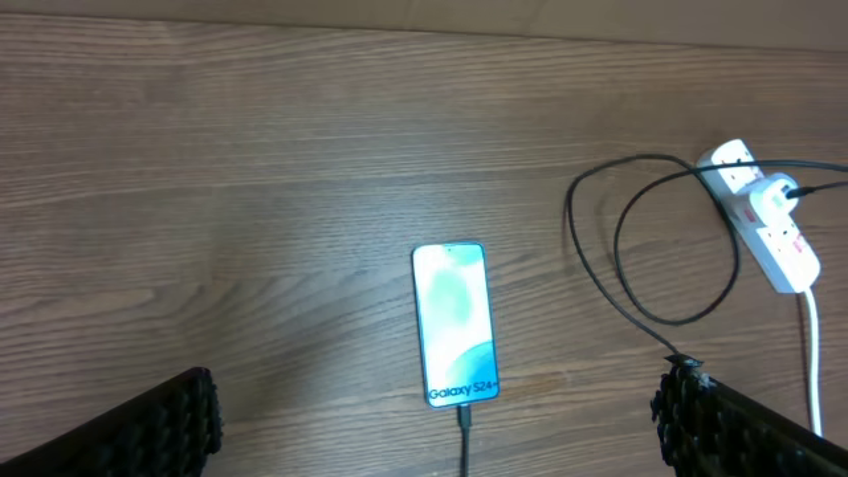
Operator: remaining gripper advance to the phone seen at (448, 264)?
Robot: 31.0 centimeters
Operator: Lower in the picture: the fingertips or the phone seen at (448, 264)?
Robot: the fingertips
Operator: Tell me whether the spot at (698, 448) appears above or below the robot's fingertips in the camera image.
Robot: below
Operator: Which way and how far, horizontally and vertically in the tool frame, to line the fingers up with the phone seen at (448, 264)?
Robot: 2.4 centimeters right, 14.2 centimeters down
